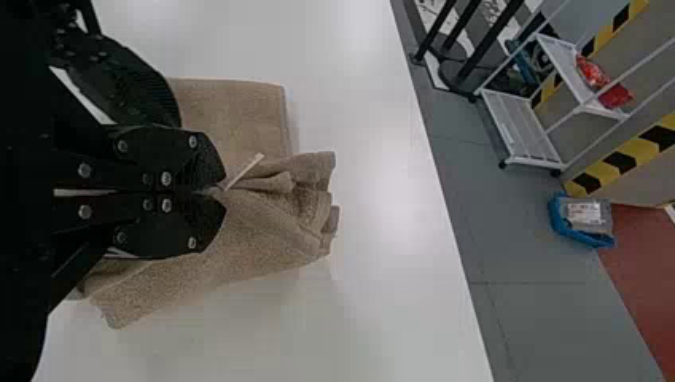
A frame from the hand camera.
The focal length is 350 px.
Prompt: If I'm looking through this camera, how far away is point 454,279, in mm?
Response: The camera is 391 mm from point 454,279.

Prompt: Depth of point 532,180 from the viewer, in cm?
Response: That's 191.6 cm.

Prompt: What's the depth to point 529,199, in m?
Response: 1.813 m from the camera.

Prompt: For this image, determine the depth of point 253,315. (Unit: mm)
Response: Looks like 305 mm.

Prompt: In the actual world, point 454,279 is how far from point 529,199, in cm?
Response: Best guess: 166.1 cm.

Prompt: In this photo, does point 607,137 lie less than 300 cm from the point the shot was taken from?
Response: Yes

